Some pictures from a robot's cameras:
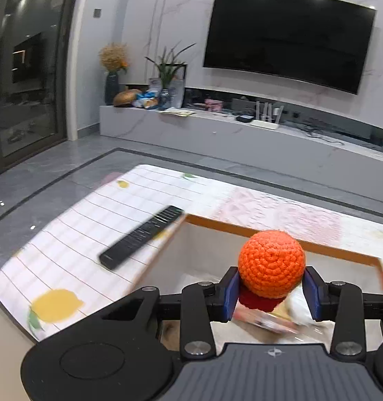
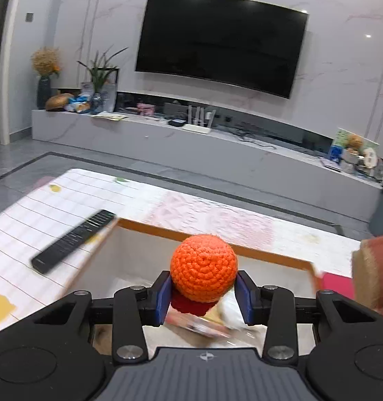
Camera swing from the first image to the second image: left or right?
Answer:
right
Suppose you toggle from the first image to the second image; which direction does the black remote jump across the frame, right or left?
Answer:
left
